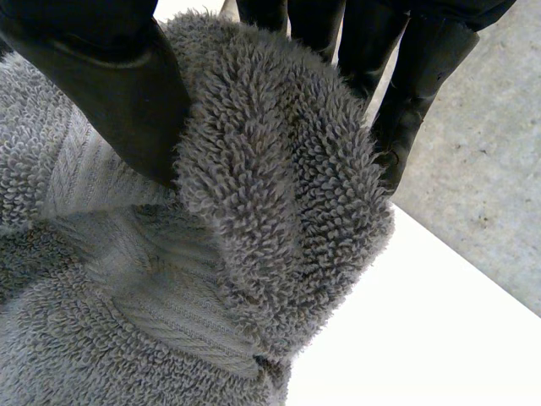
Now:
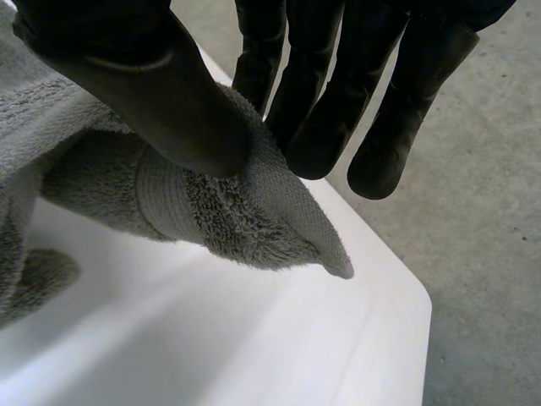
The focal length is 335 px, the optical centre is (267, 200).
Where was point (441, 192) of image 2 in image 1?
out of view
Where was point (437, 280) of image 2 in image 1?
out of view
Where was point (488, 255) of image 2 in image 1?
out of view
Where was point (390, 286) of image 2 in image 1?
out of view
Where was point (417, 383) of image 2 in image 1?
out of view
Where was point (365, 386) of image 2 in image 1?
out of view
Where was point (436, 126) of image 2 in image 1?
out of view
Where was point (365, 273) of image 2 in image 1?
out of view
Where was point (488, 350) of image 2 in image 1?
out of view
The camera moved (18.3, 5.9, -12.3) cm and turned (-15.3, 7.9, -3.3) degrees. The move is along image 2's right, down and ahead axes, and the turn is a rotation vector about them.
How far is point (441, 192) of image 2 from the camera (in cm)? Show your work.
Match in image 1: out of view, so can't triangulate
Estimated depth ≈ 65.4 cm
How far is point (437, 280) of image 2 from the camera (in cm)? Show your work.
Match in image 1: out of view, so can't triangulate
Estimated depth ≈ 70.5 cm
